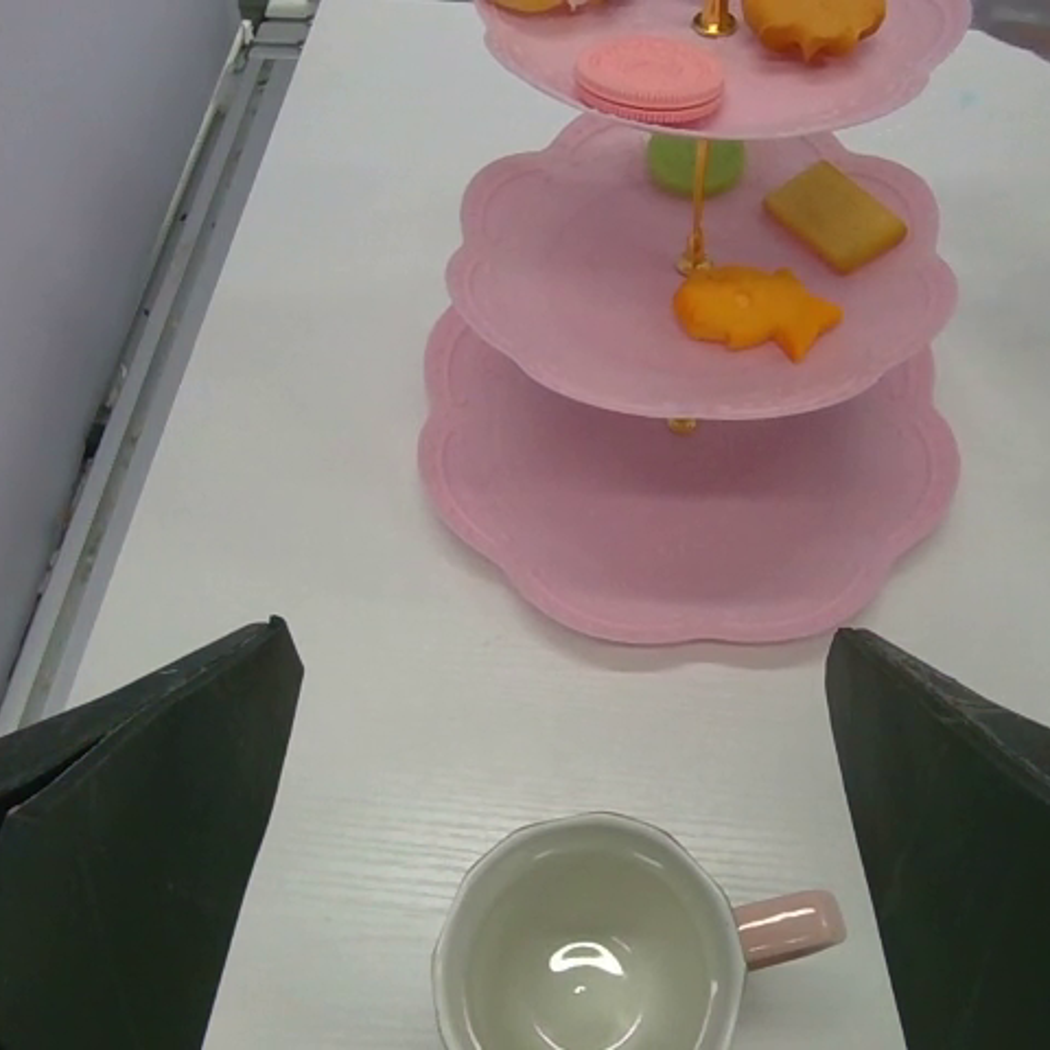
Q: In standard pixel coordinates, does the yellow biscuit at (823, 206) have a larger x-coordinate than the mug?
A: yes
Q: If the image were flipped so that up becomes down, which side of the yellow biscuit would the mug be on, left or right?
A: left
Q: If the camera rolled a full turn around its lens axis, which side of the image would the yellow pastry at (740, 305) be on, left or right?
A: right
